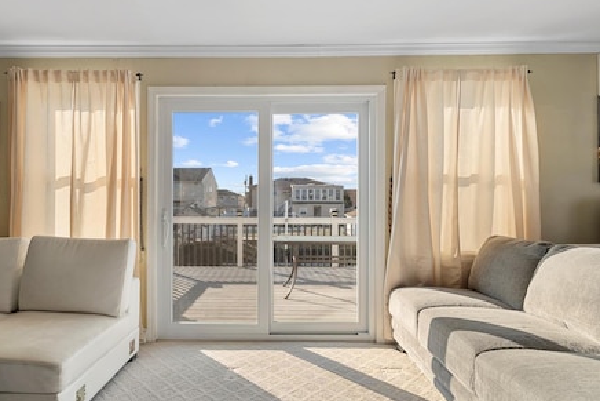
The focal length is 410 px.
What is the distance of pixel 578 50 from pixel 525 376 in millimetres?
2961

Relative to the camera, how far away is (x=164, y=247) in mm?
3338

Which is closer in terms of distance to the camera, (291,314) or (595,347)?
(595,347)

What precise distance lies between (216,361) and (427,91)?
263 centimetres

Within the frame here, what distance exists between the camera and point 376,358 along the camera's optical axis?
9.97ft

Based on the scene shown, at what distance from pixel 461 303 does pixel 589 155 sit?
5.97ft

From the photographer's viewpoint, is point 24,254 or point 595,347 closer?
point 595,347

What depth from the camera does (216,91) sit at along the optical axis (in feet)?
10.9

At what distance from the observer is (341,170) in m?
3.52

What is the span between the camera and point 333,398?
2.39 meters

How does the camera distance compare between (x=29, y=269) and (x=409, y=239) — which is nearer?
(x=29, y=269)

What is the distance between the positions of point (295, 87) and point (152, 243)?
1743 millimetres

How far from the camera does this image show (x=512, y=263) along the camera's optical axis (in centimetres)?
281

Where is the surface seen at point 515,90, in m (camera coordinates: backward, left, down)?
(-3.33, -1.67, -0.86)

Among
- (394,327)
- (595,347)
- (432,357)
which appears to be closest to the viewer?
(595,347)

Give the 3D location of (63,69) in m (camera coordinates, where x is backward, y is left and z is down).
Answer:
(-3.25, 1.95, -1.08)

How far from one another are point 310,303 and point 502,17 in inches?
102

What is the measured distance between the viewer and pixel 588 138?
11.4 feet

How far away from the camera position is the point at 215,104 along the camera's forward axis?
342 centimetres

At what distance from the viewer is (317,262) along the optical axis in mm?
3527

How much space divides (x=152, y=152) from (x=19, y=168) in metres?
1.04

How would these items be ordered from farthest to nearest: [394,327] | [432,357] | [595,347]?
[394,327] → [432,357] → [595,347]

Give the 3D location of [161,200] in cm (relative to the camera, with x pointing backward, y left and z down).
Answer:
(-335, 117, 0)
